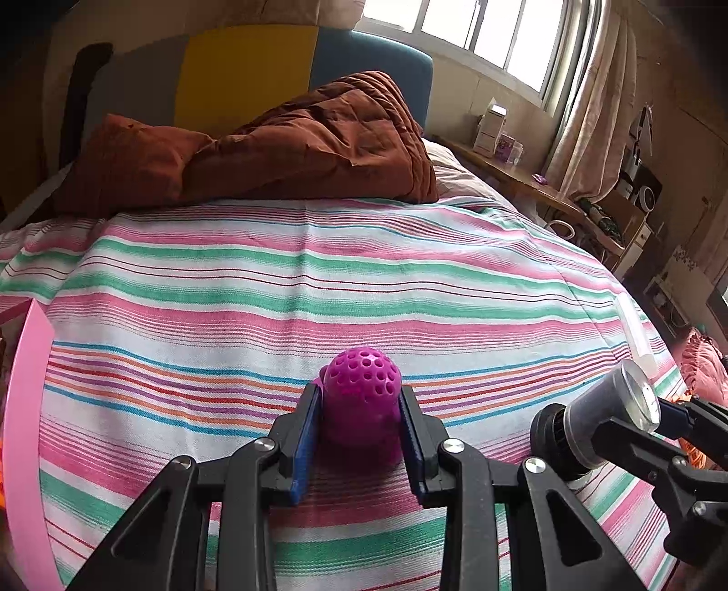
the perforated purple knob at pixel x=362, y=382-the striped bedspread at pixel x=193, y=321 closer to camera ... The perforated purple knob
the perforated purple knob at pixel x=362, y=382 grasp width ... 1.1 inches
